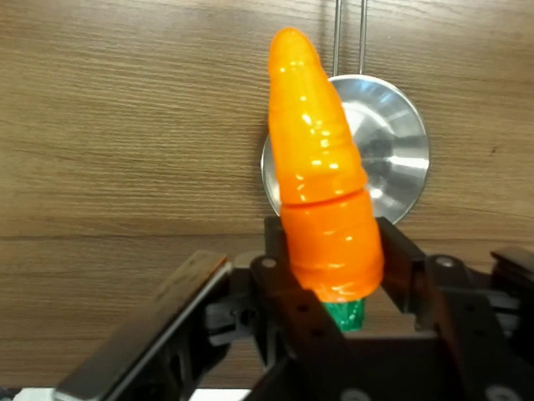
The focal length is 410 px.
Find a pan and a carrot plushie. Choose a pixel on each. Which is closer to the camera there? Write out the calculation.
Pan: pixel (395, 150), depth: about 35.3 cm
Carrot plushie: pixel (323, 167), depth: about 14.1 cm
Compare the depths: 14.1 < 35.3
Closer: carrot plushie
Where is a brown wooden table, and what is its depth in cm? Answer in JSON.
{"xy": [70, 167], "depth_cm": 33.6}
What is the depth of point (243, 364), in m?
0.403
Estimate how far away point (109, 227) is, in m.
0.354
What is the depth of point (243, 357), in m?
0.401
